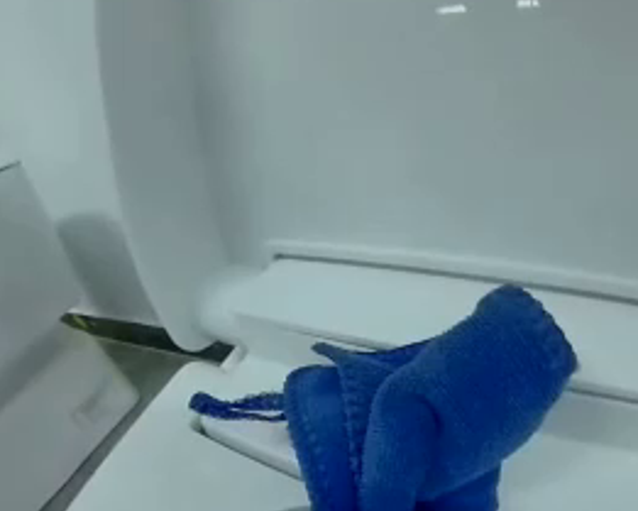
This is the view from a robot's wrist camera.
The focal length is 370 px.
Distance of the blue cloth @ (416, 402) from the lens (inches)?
3.6
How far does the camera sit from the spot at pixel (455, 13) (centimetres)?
12.3
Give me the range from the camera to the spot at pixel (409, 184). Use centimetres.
15.1
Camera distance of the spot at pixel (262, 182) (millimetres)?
192
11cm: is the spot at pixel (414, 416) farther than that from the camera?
No
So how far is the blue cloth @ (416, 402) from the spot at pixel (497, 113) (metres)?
0.106
